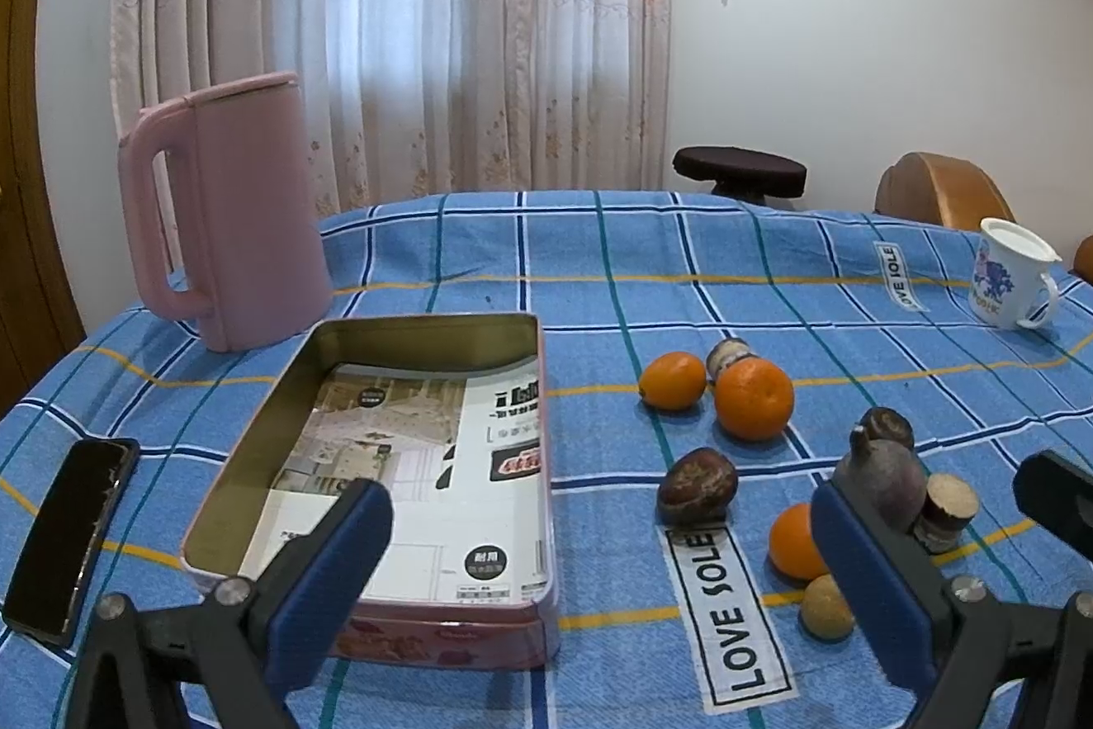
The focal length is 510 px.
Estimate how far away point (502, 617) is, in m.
0.140
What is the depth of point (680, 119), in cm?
249.4
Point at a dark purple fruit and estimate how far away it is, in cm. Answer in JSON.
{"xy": [697, 487], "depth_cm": 21.5}
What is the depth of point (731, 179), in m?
2.050
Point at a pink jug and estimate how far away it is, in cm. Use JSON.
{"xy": [234, 140], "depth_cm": 27.7}
